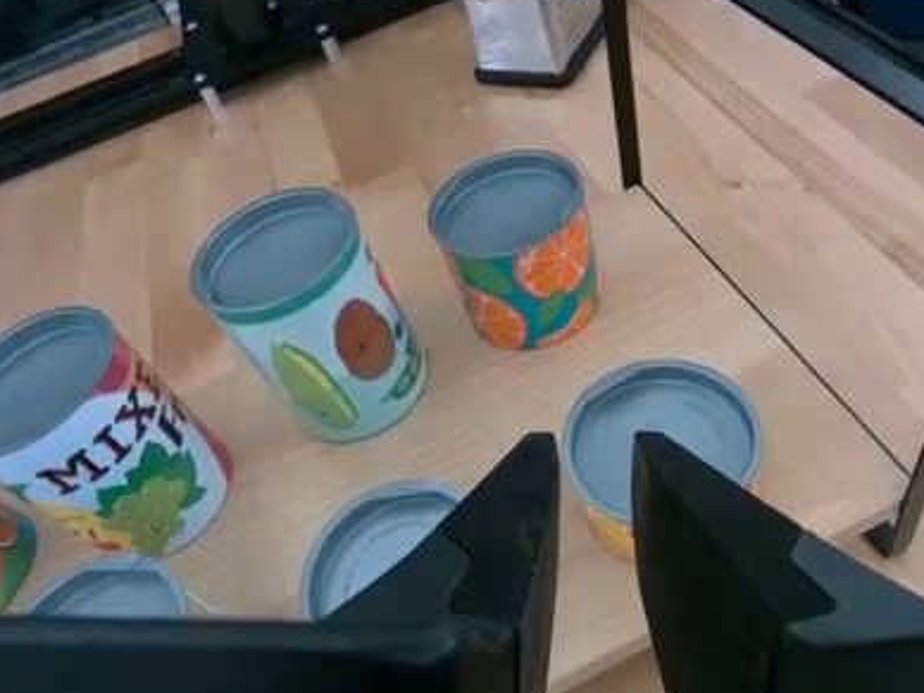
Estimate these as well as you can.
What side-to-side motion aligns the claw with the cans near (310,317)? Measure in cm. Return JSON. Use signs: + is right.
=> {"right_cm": -8.3}
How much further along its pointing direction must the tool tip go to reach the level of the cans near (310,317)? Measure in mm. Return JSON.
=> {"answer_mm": 157}
